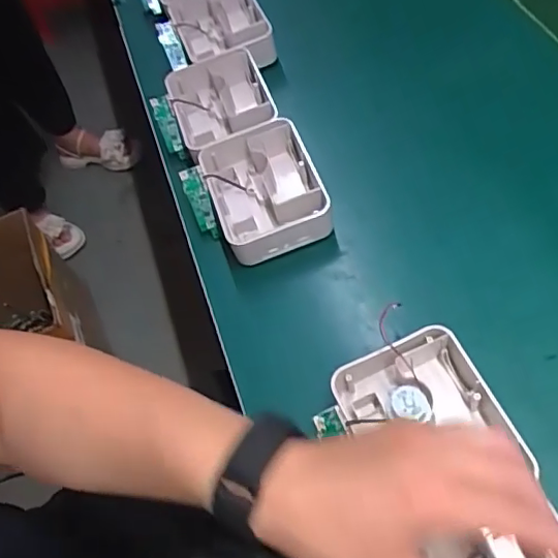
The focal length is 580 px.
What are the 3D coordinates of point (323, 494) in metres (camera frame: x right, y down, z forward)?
(0.022, 0.105, 0.282)

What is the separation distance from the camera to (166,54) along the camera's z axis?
689 mm

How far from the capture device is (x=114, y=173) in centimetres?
163.1

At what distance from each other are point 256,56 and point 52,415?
46.9 centimetres

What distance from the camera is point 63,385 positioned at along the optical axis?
36.6 cm

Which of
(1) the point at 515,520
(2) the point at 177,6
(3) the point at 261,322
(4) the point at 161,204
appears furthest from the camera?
(4) the point at 161,204

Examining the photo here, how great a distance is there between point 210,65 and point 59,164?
114.5cm

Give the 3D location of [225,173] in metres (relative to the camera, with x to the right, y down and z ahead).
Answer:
(-0.053, -0.105, 0.574)

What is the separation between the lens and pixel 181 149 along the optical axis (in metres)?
0.620

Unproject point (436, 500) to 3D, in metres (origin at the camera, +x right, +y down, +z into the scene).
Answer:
(0.074, 0.103, 0.271)

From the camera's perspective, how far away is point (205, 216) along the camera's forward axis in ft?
1.840

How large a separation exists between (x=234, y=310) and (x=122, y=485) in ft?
0.886

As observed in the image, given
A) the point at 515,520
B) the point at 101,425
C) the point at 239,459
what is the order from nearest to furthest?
the point at 515,520, the point at 239,459, the point at 101,425

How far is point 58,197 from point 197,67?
1.129m

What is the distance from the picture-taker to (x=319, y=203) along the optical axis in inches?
20.39

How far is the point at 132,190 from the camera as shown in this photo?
63.84 inches

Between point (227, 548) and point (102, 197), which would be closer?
point (227, 548)

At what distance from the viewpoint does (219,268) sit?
0.579 meters

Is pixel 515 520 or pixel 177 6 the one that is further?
pixel 177 6

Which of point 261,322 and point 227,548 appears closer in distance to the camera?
point 227,548

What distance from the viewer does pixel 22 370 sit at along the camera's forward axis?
1.206 ft

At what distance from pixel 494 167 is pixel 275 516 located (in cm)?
71.3

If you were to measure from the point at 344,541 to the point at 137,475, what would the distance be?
5.64 inches
